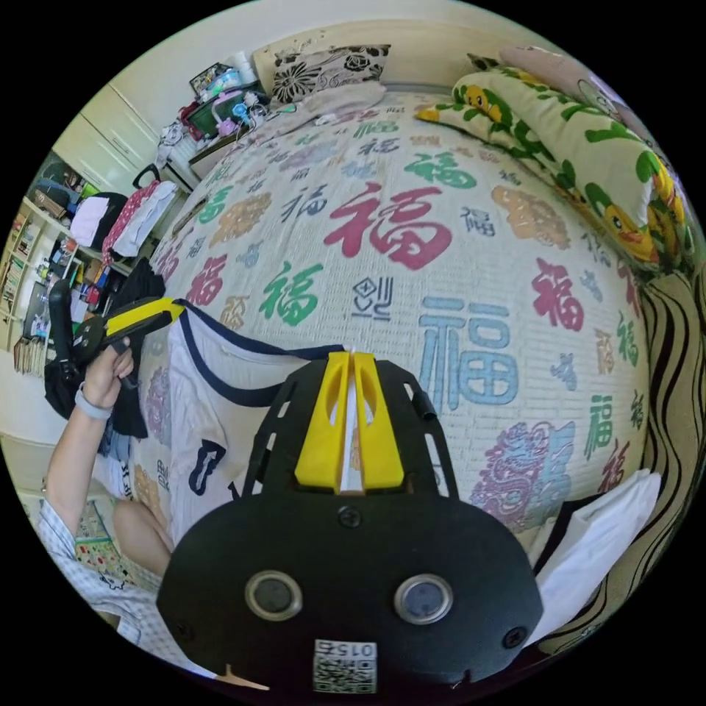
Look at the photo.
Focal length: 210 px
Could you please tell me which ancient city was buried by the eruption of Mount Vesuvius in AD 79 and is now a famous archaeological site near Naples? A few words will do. Pompeii, in Italy
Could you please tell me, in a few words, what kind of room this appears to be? A bedroom
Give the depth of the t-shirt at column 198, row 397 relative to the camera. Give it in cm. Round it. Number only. 30
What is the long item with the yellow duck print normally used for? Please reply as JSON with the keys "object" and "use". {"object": "pillow or cushion", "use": "resting on or cuddling for comfort"}
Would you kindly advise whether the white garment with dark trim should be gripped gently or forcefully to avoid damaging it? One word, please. Gently
